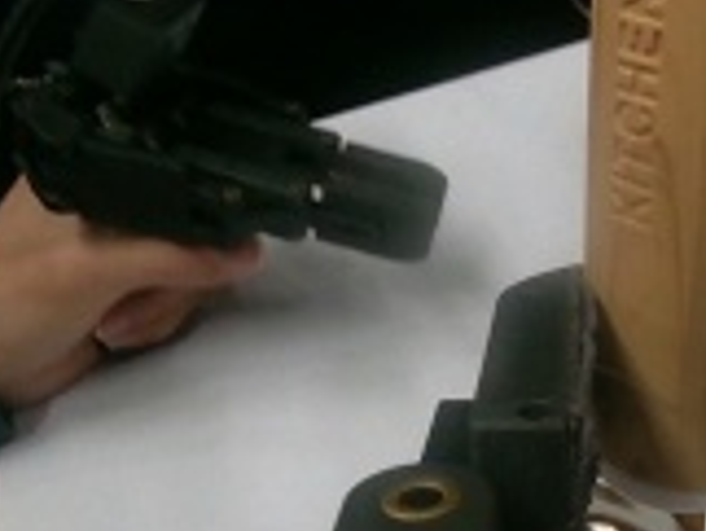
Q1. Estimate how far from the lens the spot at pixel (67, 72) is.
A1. ~335 mm

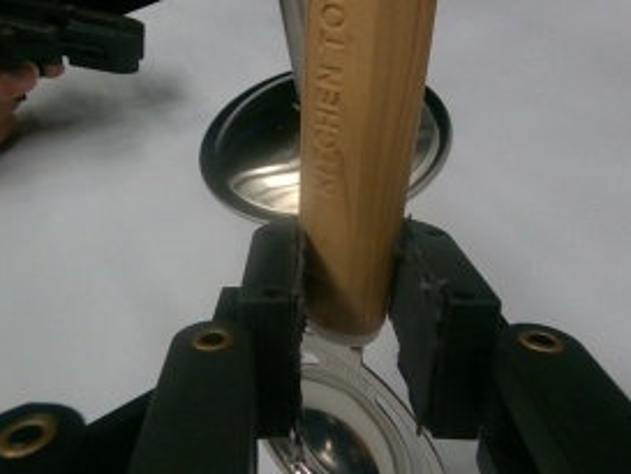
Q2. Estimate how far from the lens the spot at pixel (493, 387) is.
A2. ~74 mm

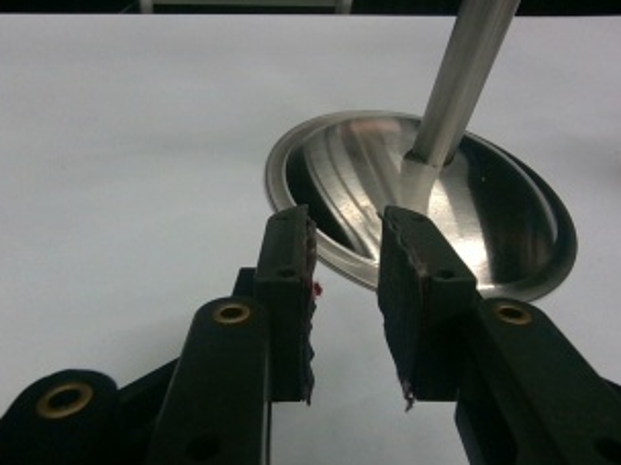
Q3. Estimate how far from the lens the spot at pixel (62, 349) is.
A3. ~129 mm

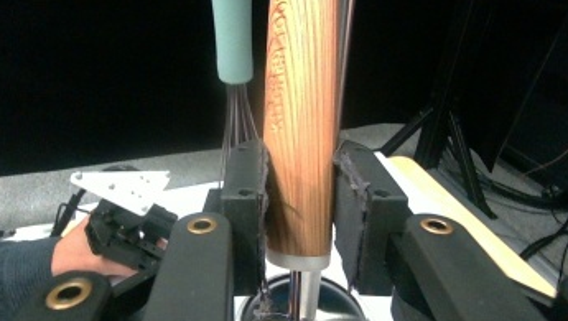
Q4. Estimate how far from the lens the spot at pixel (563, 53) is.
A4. ~1324 mm

